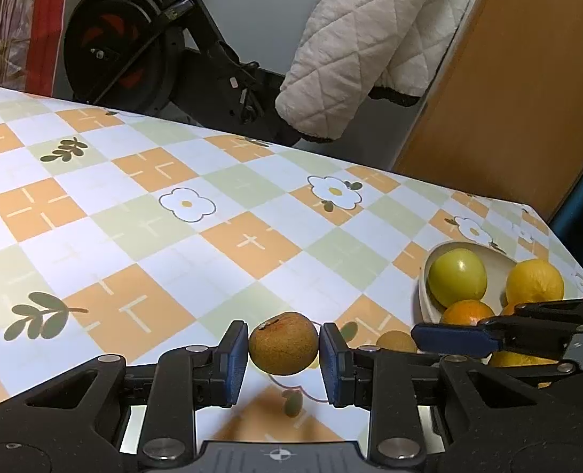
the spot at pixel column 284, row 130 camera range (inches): 39.0
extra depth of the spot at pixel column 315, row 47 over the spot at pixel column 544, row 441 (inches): 26.6
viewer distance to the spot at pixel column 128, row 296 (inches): 8.4
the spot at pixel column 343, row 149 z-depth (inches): 49.2
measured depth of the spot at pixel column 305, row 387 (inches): 8.2
